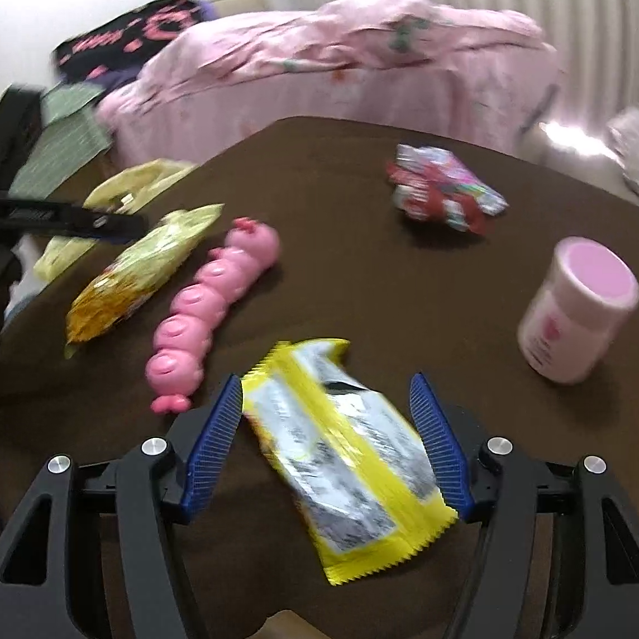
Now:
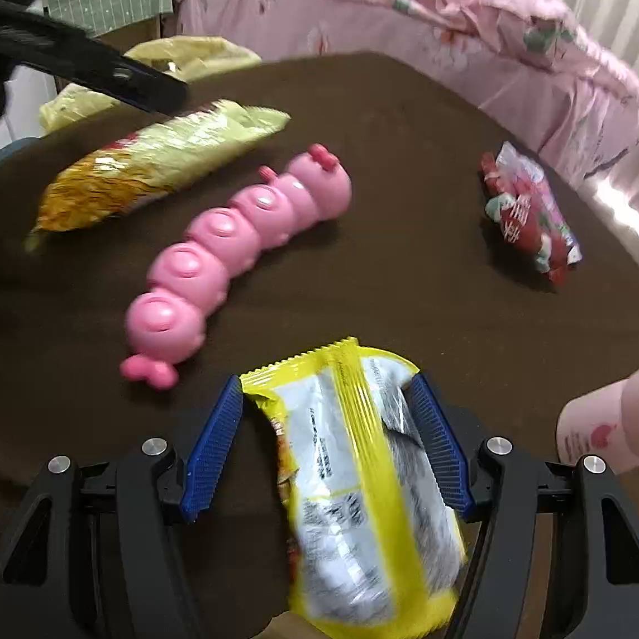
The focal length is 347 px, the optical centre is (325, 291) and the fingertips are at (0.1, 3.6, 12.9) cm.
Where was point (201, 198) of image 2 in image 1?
[178, 287]
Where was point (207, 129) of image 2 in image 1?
[165, 238]
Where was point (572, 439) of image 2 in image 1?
[532, 344]
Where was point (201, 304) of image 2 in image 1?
[192, 349]
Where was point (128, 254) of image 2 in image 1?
[140, 342]
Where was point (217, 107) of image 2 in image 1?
[168, 219]
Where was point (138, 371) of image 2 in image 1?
[164, 406]
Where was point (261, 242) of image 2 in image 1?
[225, 298]
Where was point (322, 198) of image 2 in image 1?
[256, 252]
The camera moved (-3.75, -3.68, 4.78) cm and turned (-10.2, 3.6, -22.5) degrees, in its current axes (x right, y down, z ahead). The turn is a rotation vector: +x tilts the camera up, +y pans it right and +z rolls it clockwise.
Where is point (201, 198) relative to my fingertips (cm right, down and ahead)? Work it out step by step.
Match in image 1: (178, 287)
Lens distortion: small
Without the rotation = (178, 287) rotated by (10.2, -3.6, 22.5) degrees = (173, 160)
Disparity in y = 160 - 198 = -38 px
Pixels from centre = 160 - 291 = -131 px
Depth = (focal length * move down - pixels from centre * move ahead) / disparity = (347 * (-3.68) - (-131) * 4.78) / (-38) = (-1276.96 - (-626.18)) / (-38) = -650.78 / (-38) = 17.1 cm
Right of the camera ≈ -6.6 cm
Down from the camera ≈ -5.0 cm
Offset = (right, down, depth) - fingertips = (-6.6, -5.0, 17.1) - (0.1, 3.6, 12.9) = (-6.7, -8.6, 4.2) cm
Between the fingers? no
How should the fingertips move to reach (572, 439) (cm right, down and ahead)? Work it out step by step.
Match in image 1: (532, 344)
Lens distortion: too large to triangulate
Estimated depth ≈ 13.5 cm
Right of the camera ≈ 13.0 cm
Down from the camera ≈ 7.8 cm
Offset = (right, down, depth) - fingertips = (13.0, 7.8, 13.5) - (0.1, 3.6, 12.9) = (12.9, 4.2, 0.6) cm
Between the fingers? no
